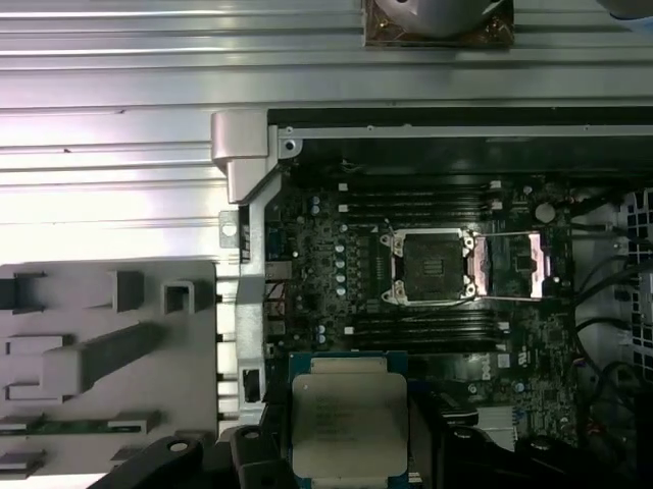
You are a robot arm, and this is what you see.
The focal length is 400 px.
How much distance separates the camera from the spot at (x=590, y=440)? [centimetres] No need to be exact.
39 centimetres
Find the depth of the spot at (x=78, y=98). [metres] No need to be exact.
0.41 metres
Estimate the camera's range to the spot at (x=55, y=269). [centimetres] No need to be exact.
40 centimetres
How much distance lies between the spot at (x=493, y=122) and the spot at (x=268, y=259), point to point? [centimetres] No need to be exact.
23 centimetres
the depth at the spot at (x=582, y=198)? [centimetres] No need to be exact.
42 centimetres
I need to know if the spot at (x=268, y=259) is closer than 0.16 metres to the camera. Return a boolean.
False
